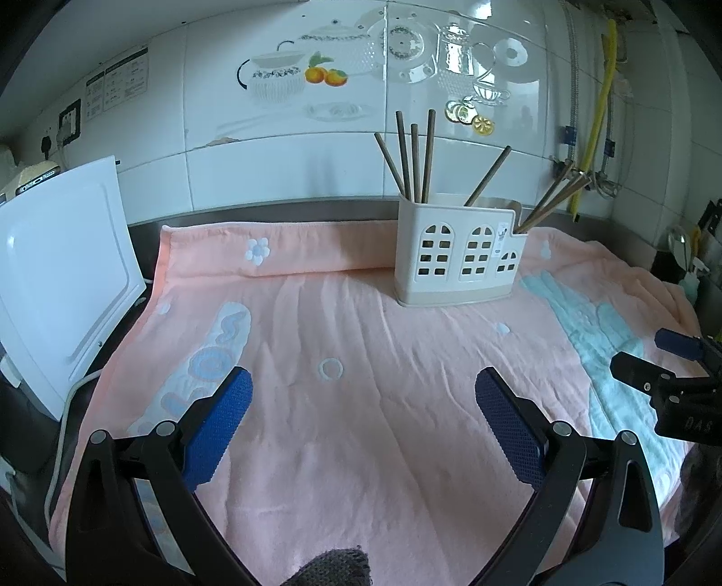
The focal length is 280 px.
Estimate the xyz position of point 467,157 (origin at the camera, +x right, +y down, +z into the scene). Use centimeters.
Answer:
(18.1, -23.5, 42.4)

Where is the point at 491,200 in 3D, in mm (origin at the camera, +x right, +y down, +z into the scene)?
(194, -138, 374)

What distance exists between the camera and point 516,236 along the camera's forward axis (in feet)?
1.124

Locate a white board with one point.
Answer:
(62, 280)

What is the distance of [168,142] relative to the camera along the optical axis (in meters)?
0.328

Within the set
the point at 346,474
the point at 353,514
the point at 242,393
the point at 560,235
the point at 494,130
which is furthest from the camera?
the point at 560,235

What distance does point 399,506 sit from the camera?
0.158 metres

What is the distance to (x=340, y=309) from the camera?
36.4 cm

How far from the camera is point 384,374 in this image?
10.75 inches

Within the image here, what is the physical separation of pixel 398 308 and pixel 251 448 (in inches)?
9.92

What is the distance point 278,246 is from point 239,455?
1.038ft

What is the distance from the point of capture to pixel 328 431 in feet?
0.706

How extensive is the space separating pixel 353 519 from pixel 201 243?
418 mm

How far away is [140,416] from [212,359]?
0.113 meters

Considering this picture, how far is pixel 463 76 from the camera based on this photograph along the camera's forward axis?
1.118 feet

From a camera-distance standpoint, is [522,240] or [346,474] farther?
[522,240]

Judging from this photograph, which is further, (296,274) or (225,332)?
(296,274)

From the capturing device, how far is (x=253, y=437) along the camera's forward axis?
20.3cm
